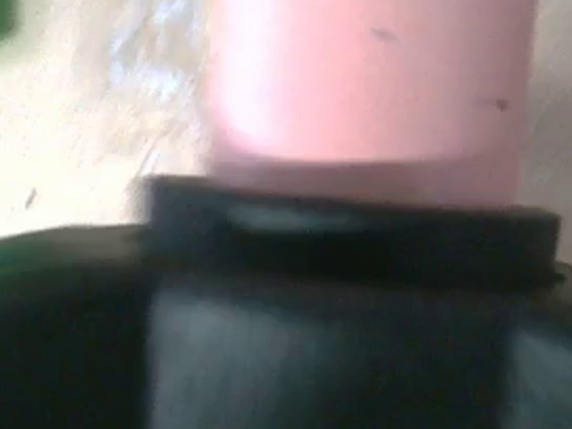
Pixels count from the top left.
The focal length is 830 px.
<question>Tell me the distance between the camera and pixel (505, 341). Measure in m. Just the number.</question>
<answer>0.06</answer>
<question>distance from camera to pixel (247, 131), in m? Just the number.</question>
<answer>0.07</answer>
<question>between pixel (64, 55) and pixel (404, 205) which is further from camera</question>
<answer>pixel (64, 55)</answer>
<question>Along the viewing direction, how far away is pixel (173, 118), in m? Just the number.</question>
<answer>0.13</answer>
<question>Need depth of pixel (43, 381) from the camera. Measure in m. Just the number.</question>
<answer>0.06</answer>
<question>is the camera less than 0.03 m away from pixel (493, 308)
(Y/N)</question>
<answer>N</answer>
